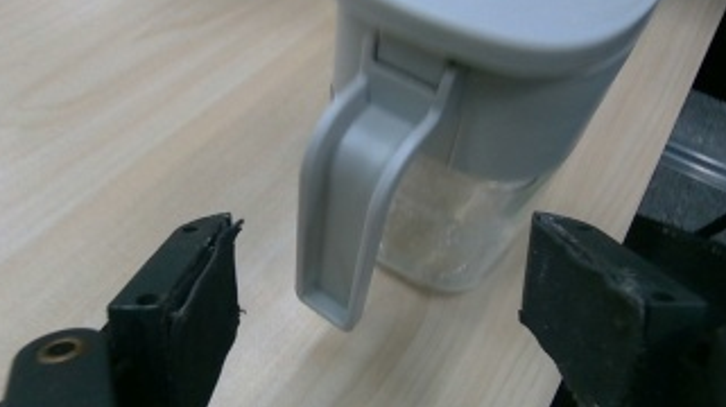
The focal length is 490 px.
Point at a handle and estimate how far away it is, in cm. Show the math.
Location: (387, 109)
Edge pixels: (305, 157), (392, 195)
Size in pixels = √((392 − 305)² + (195 − 157)²) = 95 px
Real size ≈ 2.2 cm
Distance = focal length × real size ÷ size in pixels = 490 × 2.2 ÷ 95 = 11.3 cm
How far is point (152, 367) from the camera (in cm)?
6.9
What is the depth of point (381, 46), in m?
0.11
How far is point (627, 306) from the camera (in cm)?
7.1
